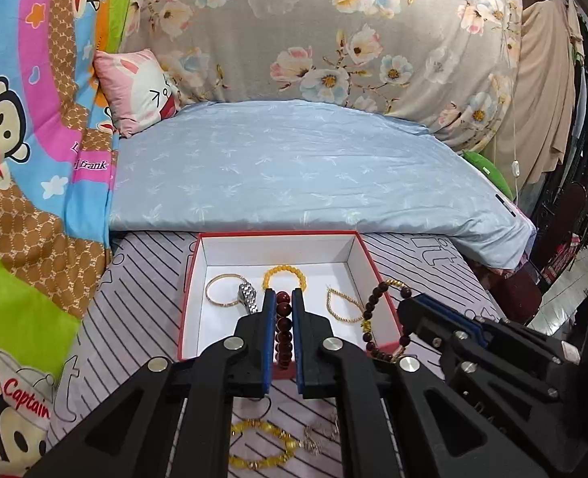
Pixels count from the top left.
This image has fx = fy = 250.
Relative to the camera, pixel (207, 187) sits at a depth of 46.1 centimetres.
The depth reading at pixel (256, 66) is 85.4 centimetres.
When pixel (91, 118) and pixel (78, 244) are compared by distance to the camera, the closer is pixel (78, 244).
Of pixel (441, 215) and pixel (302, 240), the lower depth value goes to pixel (302, 240).
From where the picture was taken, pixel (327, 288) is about 35.6 centimetres away.
